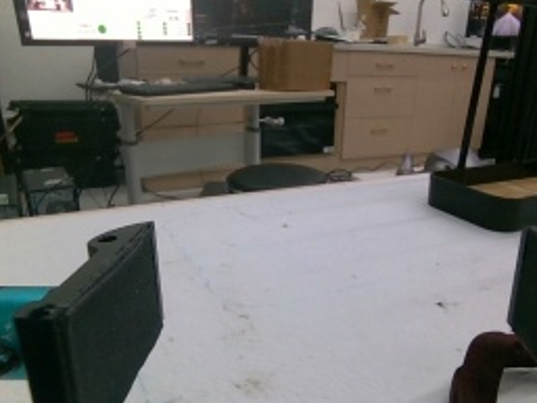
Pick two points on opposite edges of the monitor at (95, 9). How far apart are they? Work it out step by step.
True size ≈ 57.2 cm
Endpoints: (19, 9), (191, 9)
Size in the image = 191 - 19 = 172 px
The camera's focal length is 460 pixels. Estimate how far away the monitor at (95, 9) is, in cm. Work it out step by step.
Distance = focal length * true size / size in the image = 460 * 57.2 / 172 = 153.0 cm
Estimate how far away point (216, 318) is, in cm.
24.7
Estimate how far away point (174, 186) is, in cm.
234.1
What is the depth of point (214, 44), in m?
1.843
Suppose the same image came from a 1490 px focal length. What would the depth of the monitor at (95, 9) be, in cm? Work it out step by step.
Distance = focal length * true size / size in the image = 1490 * 57.2 / 172 = 495.5 cm
